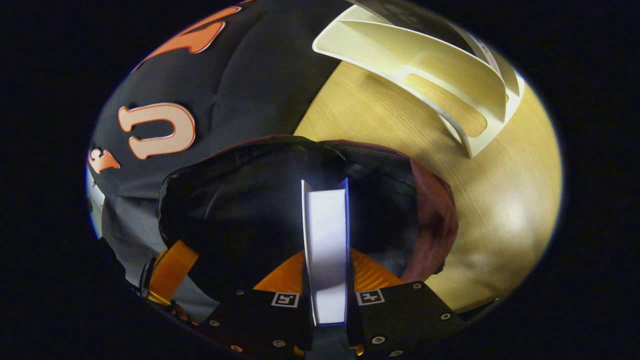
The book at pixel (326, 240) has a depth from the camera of 10.5 cm.
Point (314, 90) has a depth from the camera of 45.2 cm.
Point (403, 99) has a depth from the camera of 23.8 cm.
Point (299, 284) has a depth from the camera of 8.0 cm.
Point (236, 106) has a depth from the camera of 35.5 cm.
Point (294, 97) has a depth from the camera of 43.2 cm.
